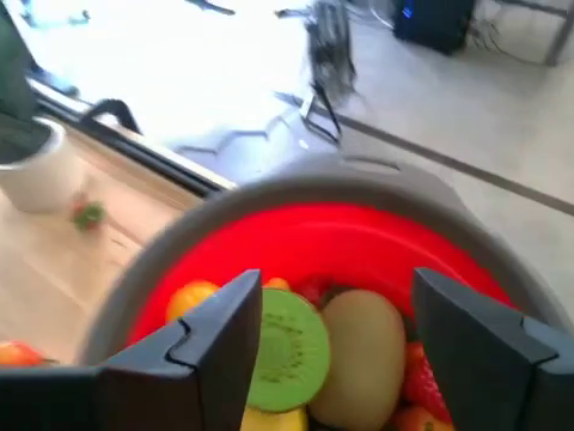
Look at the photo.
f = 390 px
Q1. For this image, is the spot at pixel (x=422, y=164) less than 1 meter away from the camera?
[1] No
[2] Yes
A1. 1

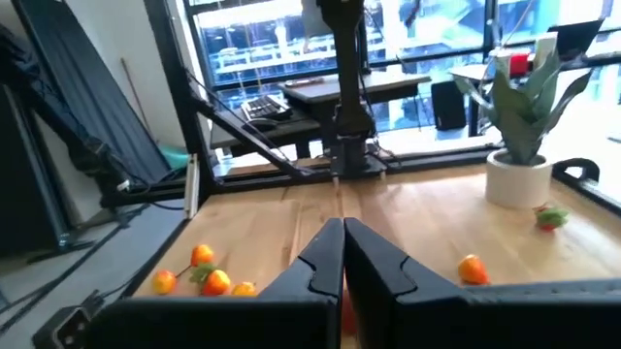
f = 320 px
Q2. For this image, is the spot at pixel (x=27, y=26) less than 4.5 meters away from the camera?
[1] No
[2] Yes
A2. 2

